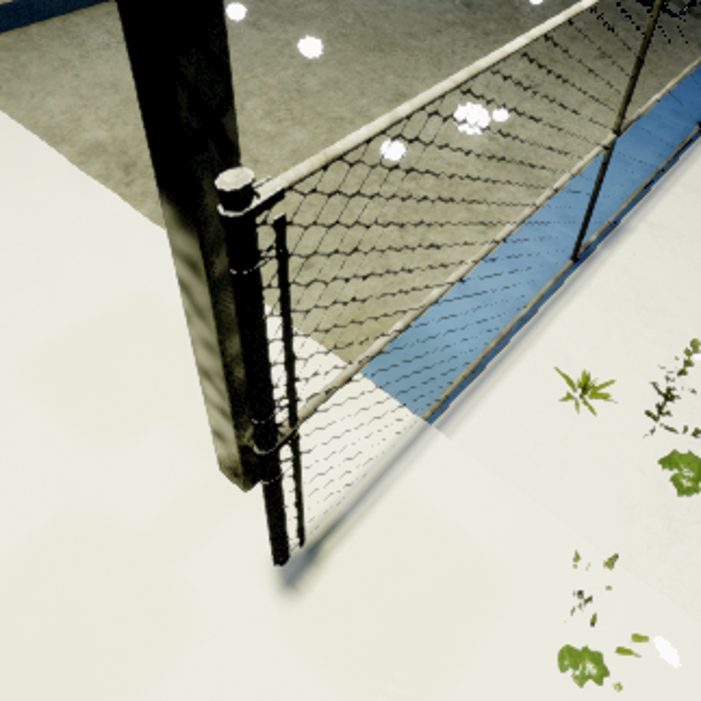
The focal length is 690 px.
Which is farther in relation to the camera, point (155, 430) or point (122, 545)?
point (155, 430)

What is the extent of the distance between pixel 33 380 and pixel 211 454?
3.20ft

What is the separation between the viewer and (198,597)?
3.08 metres

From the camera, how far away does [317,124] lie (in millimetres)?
5335

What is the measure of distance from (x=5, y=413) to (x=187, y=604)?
1.31m

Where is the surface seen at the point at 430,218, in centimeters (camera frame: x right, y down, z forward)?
(57, -92, 469)

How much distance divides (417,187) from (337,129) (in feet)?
2.97

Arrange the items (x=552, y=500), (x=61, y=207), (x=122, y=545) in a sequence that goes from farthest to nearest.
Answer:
(x=61, y=207)
(x=552, y=500)
(x=122, y=545)

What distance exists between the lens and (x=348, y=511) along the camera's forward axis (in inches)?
130

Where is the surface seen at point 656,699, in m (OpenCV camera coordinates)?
(1.22, 1.35, 2.79)

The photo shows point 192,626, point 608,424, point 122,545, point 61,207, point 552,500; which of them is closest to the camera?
point 192,626

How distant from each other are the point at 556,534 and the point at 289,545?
117 cm

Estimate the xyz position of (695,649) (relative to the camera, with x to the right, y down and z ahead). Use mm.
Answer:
(1437, 1223, 2883)

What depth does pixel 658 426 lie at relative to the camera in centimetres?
370

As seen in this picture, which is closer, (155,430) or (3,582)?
(3,582)

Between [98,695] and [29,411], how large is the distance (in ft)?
4.38

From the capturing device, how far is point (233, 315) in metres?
2.46

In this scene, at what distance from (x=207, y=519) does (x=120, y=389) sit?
2.78ft

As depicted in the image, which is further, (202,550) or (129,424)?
(129,424)

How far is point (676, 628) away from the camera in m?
2.94

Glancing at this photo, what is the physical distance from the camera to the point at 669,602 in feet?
9.86

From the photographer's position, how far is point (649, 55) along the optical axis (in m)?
6.26

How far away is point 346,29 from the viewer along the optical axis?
6.31m
